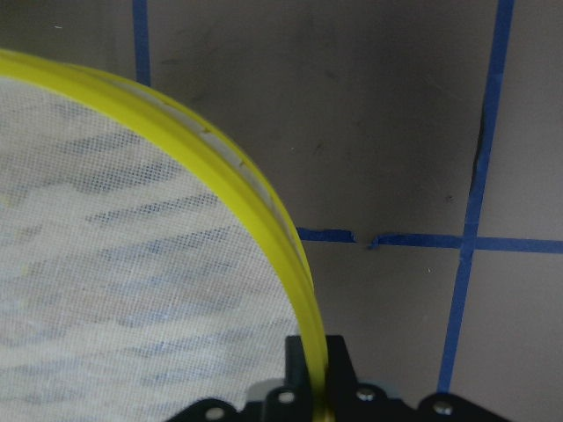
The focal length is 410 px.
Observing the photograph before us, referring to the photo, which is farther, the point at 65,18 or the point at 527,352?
the point at 527,352

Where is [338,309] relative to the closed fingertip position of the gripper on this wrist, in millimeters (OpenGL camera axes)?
(30, -21, -163)

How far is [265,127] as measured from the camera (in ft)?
0.945

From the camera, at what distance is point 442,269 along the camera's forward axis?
1.009 ft

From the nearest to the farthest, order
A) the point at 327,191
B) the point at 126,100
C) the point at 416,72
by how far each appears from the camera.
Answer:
the point at 126,100 → the point at 416,72 → the point at 327,191

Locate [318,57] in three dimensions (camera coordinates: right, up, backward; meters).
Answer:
(0.021, 0.101, -0.273)

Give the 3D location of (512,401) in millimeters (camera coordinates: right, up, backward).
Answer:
(187, -160, -335)

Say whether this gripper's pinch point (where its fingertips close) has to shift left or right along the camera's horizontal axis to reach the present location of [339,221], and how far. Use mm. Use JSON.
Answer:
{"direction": "right", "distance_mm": 28}

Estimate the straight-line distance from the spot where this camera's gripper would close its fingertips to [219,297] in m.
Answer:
0.045

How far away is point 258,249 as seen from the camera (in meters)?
0.152

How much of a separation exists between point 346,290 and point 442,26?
19.8 cm

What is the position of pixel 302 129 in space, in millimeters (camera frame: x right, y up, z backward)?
(11, 56, -287)

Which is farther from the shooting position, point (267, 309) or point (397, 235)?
point (397, 235)

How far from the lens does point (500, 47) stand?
0.263m

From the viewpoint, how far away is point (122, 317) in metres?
0.168

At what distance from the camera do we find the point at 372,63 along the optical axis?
272mm

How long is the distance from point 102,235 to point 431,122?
0.221 metres

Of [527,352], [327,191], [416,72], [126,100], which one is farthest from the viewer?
[527,352]

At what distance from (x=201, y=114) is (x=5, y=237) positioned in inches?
6.34

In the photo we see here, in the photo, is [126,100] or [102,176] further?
[102,176]

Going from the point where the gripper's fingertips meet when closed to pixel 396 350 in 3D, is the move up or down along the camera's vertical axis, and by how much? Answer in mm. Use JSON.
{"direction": "down", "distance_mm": 55}

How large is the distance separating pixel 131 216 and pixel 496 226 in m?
0.255

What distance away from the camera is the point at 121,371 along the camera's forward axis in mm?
176

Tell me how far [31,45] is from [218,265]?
0.241 m

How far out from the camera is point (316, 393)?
130mm

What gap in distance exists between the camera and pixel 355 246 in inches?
12.10

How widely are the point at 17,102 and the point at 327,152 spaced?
19.4 centimetres
